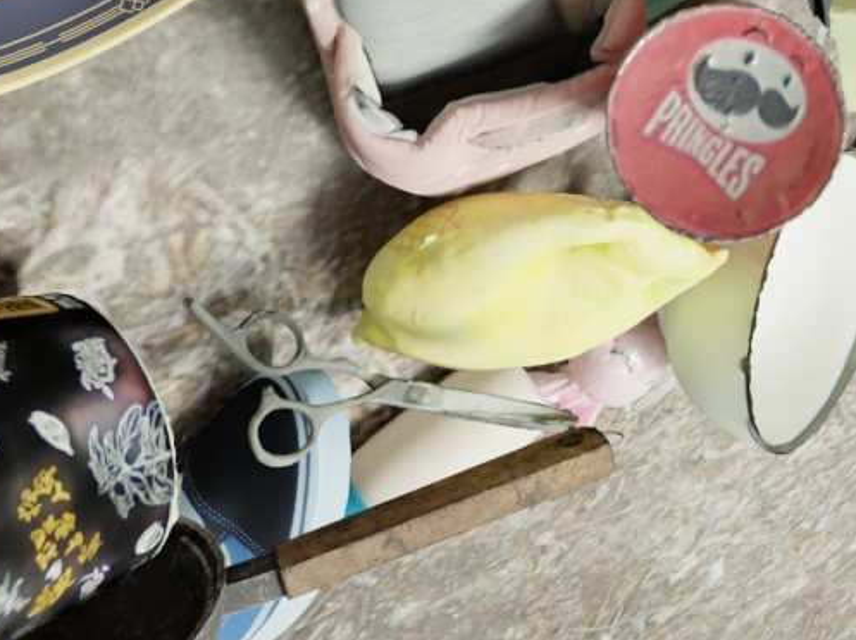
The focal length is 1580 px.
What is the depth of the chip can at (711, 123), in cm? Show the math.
Edges: (605, 126), (844, 126)
Real span parallel to the image plane ≈ 8.9 cm
Span in the image = 844 − 605 = 239 px
Depth = focal length × real span ÷ span in the image = 1580 × 8.9 ÷ 239 = 58.8 cm
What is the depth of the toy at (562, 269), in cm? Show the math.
Edges: (368, 264), (721, 264)
Real span parallel to the image plane ≈ 14.8 cm
Span in the image = 721 − 368 = 353 px
Depth = focal length × real span ÷ span in the image = 1580 × 14.8 ÷ 353 = 66.2 cm
